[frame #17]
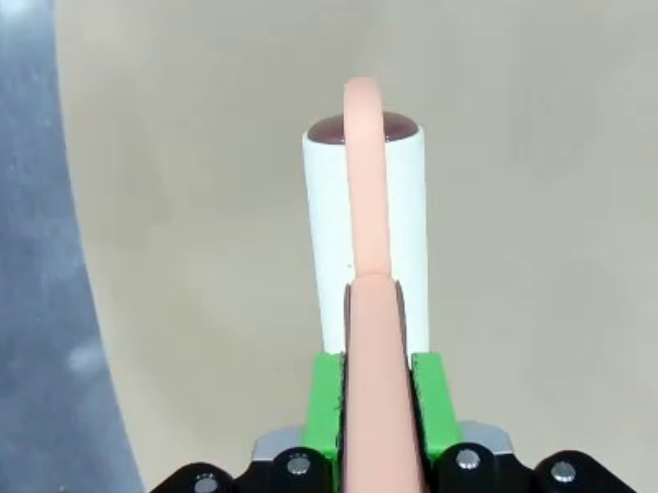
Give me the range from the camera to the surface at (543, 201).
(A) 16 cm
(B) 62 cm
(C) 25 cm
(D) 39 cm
D
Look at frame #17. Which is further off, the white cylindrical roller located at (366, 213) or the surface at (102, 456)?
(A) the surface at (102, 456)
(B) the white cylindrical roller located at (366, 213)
A
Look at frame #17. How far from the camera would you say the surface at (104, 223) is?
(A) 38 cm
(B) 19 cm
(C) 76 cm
A
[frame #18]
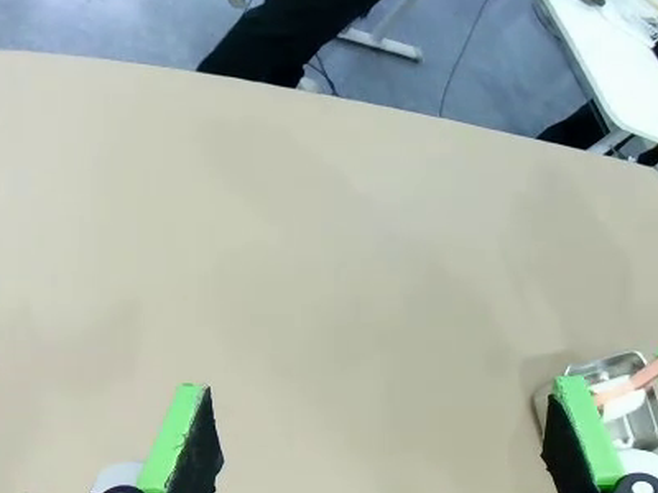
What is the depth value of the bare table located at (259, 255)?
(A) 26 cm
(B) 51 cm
B
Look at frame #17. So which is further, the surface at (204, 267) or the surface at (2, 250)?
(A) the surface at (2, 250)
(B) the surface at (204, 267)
A
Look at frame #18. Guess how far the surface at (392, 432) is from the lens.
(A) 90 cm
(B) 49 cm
B
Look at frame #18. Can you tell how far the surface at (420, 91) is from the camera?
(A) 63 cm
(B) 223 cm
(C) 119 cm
B
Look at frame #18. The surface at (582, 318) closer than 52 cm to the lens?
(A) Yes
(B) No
B
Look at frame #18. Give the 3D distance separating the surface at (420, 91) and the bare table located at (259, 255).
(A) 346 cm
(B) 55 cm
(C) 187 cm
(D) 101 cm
C
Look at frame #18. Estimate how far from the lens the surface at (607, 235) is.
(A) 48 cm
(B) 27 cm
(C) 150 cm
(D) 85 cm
D
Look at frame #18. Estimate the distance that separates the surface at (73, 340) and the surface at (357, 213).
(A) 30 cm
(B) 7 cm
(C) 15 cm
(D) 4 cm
A
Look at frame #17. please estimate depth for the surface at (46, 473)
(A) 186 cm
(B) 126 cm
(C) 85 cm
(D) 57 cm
B
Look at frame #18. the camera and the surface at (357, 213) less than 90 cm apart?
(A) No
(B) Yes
B
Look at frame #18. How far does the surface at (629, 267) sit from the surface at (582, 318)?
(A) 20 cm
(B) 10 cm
A
